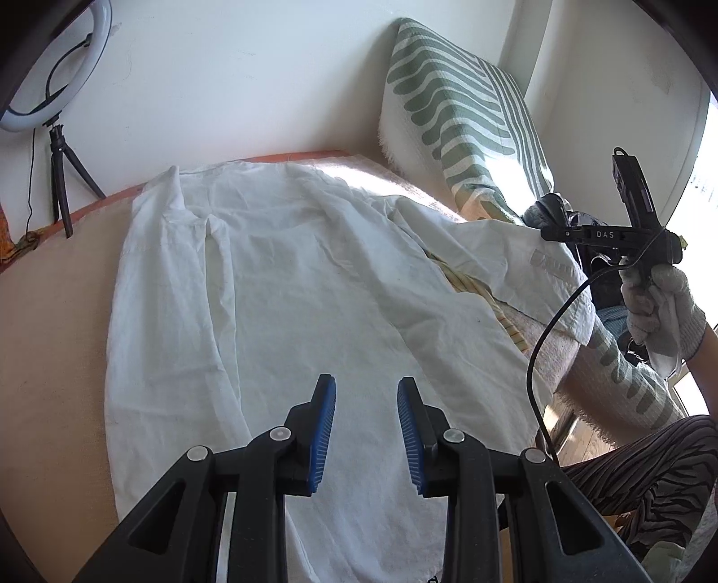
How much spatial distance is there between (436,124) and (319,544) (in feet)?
2.16

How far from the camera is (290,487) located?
6.0 centimetres

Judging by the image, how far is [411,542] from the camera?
4.70 inches

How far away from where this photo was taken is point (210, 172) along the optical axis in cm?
36.0

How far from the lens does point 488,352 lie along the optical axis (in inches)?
8.80

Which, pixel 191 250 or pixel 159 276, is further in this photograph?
pixel 191 250

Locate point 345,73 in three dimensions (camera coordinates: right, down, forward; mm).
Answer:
(-40, -540, 457)

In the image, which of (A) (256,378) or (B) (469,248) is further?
(B) (469,248)

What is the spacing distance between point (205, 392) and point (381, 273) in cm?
17.4

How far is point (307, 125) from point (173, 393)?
1.988 feet

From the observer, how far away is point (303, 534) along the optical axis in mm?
109

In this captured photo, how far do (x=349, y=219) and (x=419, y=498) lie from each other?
26.7 centimetres

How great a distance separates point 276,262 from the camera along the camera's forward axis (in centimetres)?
24.0

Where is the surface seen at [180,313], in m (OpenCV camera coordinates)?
(-0.139, 0.003, 0.177)

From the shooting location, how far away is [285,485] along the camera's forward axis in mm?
60

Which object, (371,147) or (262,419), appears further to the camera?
(371,147)

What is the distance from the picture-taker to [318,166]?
0.48 metres

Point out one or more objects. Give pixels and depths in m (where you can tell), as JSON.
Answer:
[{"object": "sleeve", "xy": [507, 256], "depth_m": 0.300}, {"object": "tan bed", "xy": [50, 341]}]
